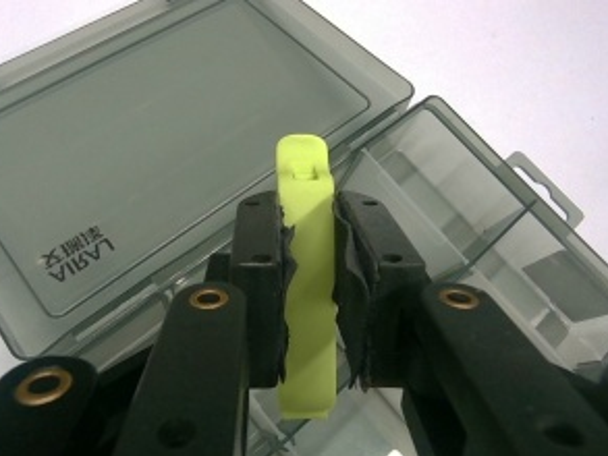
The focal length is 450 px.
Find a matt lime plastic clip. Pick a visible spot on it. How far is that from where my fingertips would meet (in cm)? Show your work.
Where the fingertips would meet: pixel (296, 229), depth ≈ 10.8 cm
Matt lime plastic clip: pixel (308, 390), depth ≈ 9.4 cm
Forward = object depth - fingertip depth = 9.4 - 10.8 = -1.4 cm
Right of the fingertips ≈ 0.2 cm
Down from the fingertips ≈ 3.4 cm
Total distance = √(forward² + right² + down²) = √((-1.4)² + 0.2² + 3.4²) = 3.7 cm
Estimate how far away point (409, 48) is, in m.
0.267
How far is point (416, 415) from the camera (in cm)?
7.6
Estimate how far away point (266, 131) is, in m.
0.224
